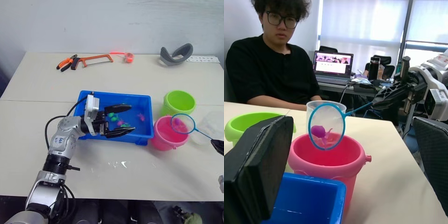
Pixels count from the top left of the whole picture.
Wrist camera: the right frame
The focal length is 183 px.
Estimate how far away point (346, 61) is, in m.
1.47
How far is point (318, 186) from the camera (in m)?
0.23
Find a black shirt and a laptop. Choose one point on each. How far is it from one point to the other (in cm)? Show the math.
Black shirt: at (269, 70), depth ≈ 93.9 cm
Laptop: at (331, 65), depth ≈ 147.5 cm
Difference across the image ≈ 32.3 cm
Depth difference = 147.5 − 93.9 = 53.6 cm
Distance = √(difference across the image² + depth difference²) = √(32.3² + 53.6²) = 62.6 cm
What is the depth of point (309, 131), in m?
0.30
